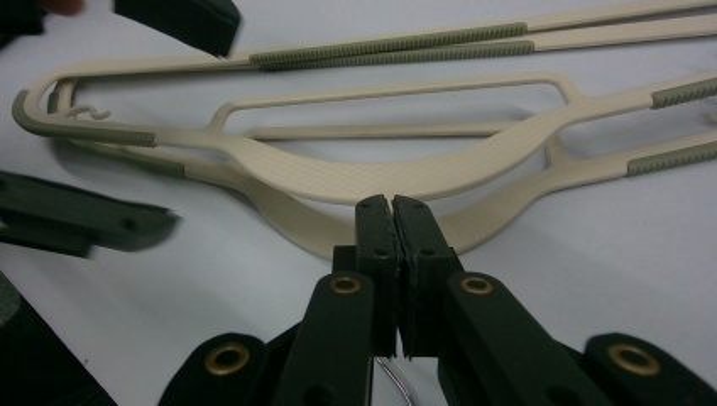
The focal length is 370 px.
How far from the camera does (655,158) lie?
14.4cm

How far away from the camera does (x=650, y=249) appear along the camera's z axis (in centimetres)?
13.4

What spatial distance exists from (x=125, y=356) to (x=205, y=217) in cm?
6.4

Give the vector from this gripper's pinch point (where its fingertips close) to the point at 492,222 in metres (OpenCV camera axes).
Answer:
(0.045, -0.001, 0.033)

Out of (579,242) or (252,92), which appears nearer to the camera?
(579,242)

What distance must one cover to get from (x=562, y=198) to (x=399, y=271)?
0.10 meters

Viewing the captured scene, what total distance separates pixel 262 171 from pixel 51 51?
0.24 meters

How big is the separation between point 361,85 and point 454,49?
0.167 feet

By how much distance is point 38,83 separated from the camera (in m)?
0.21

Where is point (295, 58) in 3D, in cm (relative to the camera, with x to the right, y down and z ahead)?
(-3.4, -8.0, 20.1)

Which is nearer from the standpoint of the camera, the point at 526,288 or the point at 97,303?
the point at 526,288

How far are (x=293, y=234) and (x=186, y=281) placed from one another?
0.05m

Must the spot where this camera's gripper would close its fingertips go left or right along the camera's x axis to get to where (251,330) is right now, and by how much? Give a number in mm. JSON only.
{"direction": "left", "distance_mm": 51}

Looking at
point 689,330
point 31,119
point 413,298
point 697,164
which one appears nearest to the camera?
point 413,298

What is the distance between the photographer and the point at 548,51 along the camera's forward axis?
18.3 cm

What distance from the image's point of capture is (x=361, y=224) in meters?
0.09

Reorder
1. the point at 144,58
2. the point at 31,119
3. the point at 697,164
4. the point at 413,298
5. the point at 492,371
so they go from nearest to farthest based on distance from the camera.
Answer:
1. the point at 492,371
2. the point at 413,298
3. the point at 697,164
4. the point at 31,119
5. the point at 144,58

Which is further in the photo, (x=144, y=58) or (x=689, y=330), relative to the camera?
(x=144, y=58)

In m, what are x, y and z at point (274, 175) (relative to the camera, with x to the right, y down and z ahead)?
(-0.025, -0.009, 0.113)

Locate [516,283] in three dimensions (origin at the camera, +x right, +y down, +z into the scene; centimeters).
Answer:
(5.9, 3.0, 13.6)

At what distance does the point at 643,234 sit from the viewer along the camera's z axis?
13.6 centimetres

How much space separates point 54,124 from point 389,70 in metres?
0.17

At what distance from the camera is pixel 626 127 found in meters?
0.16

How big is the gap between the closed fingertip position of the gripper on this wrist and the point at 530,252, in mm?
64

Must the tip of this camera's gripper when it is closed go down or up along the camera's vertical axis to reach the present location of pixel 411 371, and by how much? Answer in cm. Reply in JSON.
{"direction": "down", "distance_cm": 5.1}

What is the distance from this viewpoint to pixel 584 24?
0.614ft

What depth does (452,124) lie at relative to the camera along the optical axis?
6.71 inches
